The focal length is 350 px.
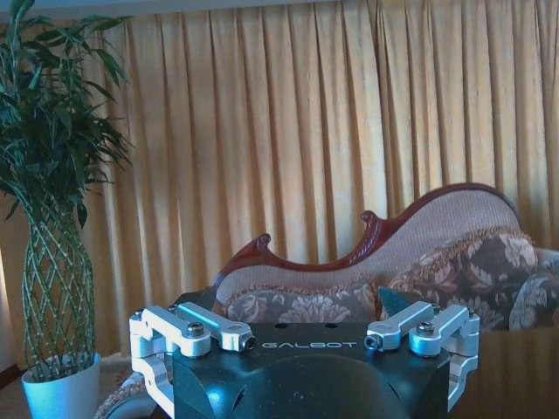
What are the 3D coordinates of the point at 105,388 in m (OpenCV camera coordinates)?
(-1.060, 1.057, 2.061)

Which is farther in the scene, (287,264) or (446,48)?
(446,48)

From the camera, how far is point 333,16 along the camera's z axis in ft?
7.481

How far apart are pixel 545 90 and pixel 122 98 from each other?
9.464 feet

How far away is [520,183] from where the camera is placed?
2.378 metres

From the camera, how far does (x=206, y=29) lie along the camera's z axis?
7.482 ft

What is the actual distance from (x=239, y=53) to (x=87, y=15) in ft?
3.147

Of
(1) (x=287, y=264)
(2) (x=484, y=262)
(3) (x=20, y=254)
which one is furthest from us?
(3) (x=20, y=254)

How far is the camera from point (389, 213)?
7.447 feet

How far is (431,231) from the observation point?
5.715 feet

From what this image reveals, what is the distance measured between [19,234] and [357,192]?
2.292m

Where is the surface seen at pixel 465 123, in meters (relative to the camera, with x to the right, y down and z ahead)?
(1.273, -0.627, 2.355)

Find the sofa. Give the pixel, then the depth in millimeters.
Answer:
[419, 279], 1540 millimeters

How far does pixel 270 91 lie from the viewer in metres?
2.304

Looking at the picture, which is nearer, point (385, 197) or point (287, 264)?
point (287, 264)

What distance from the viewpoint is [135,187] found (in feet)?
7.657

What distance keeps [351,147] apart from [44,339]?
2.040 meters

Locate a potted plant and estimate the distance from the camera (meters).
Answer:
(53, 261), 1.593 meters

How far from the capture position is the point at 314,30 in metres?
2.284
